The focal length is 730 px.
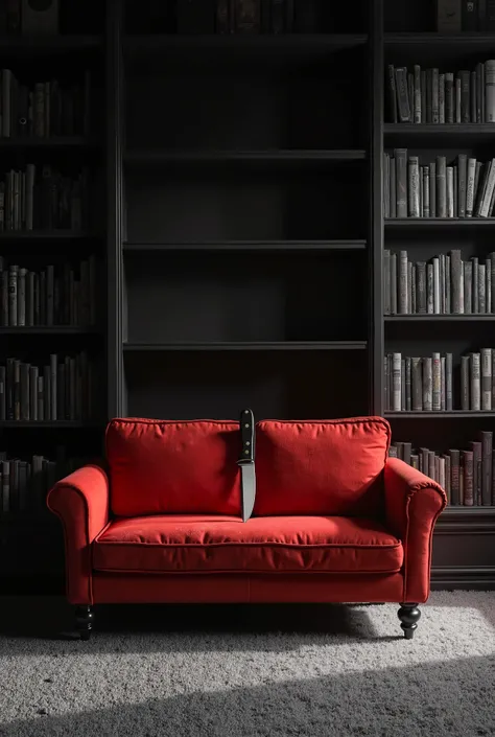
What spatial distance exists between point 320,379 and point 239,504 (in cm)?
86

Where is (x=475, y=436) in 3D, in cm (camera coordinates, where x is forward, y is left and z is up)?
(360, -112, -33)

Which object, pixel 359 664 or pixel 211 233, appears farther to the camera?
pixel 211 233

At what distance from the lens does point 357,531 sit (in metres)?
2.68

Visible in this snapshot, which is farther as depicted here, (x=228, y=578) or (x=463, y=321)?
(x=463, y=321)

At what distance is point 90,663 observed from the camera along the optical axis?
2480mm

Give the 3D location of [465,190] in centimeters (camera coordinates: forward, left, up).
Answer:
(335, -100, 82)

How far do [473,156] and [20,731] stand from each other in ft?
10.1

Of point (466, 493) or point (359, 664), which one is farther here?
point (466, 493)

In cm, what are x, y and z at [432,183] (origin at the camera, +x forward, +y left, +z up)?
(335, -85, 85)

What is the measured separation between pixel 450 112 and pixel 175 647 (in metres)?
2.58

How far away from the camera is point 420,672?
2.38 meters

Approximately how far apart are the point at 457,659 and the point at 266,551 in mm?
745

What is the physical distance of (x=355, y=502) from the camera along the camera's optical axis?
2994mm

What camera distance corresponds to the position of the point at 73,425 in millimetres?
3312

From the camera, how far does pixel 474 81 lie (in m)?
3.35

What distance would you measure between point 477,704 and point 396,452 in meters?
1.35

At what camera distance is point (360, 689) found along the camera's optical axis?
7.43 feet

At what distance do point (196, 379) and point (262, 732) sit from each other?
189 cm

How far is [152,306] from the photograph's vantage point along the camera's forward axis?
3611 mm

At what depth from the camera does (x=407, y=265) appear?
3.34 meters
